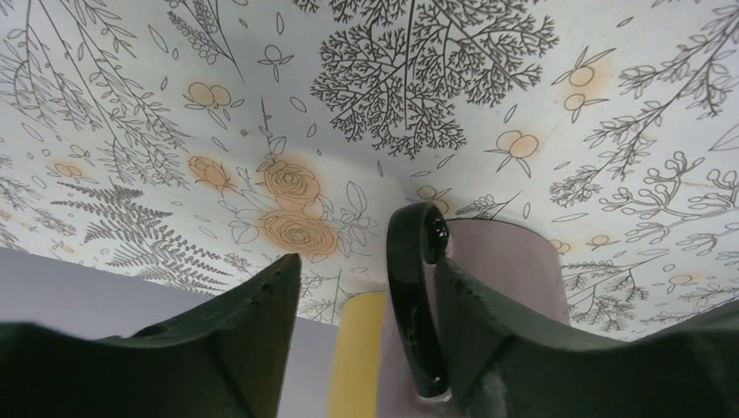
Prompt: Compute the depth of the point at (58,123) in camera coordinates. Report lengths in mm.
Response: Roughly 164 mm

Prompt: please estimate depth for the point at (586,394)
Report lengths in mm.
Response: Roughly 45 mm

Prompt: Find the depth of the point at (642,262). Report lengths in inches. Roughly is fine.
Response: Roughly 7 in

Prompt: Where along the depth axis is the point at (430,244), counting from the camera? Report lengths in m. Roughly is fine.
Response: Roughly 0.14 m

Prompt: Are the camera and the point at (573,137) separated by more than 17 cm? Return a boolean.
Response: False

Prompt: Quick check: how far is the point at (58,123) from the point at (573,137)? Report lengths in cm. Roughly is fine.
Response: Roughly 21 cm

